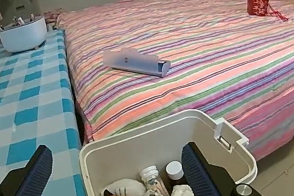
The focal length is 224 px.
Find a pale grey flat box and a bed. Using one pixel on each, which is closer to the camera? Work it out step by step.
Pale grey flat box: pixel (139, 64), depth ≈ 51.3 cm
Bed: pixel (225, 46), depth ≈ 61.6 cm
Compare the depths: 51.3 < 61.6
Closer to the camera: pale grey flat box
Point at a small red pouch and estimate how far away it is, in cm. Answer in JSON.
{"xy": [258, 5], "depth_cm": 89.0}
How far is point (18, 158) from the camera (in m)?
0.348
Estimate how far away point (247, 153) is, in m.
0.277
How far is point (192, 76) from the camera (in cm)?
49.0
